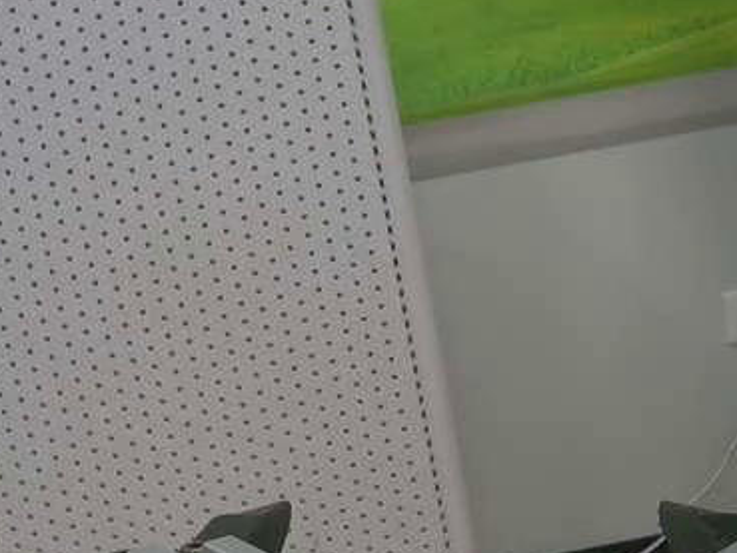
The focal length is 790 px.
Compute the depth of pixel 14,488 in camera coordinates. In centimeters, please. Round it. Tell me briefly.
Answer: It's roughly 71 centimetres from the lens.
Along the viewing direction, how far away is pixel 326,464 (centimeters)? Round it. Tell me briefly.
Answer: 71 centimetres.
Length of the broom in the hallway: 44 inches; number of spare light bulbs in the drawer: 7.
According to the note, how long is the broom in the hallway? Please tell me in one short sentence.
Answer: The broom in the hallway is 44 inches long.
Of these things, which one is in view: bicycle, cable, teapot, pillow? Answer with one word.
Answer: Cable
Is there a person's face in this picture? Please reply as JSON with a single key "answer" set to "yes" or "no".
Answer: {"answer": "no"}
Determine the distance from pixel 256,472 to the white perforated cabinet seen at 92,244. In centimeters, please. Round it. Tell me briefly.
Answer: roughly 24 centimetres
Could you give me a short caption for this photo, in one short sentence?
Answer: A pale panel dotted with small dark holes stands in front of a plain grey wall.
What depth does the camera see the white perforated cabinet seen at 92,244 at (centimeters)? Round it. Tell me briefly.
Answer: Estimated at 70 centimetres.
